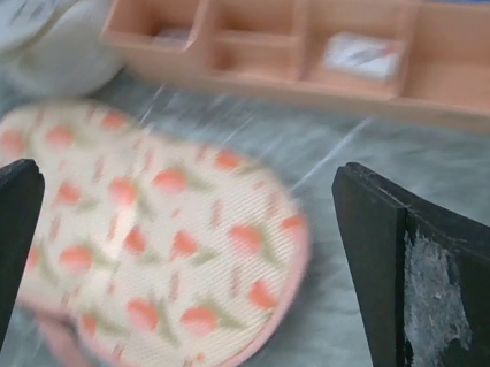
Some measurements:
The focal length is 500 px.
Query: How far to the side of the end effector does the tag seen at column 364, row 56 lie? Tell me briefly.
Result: 135 mm to the right.
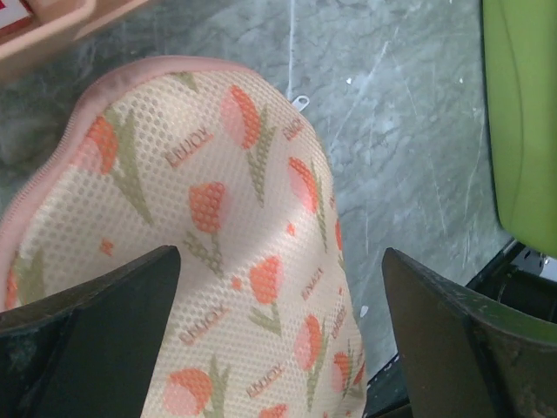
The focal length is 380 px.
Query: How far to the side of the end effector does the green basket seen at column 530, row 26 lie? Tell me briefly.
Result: 188 mm to the right.
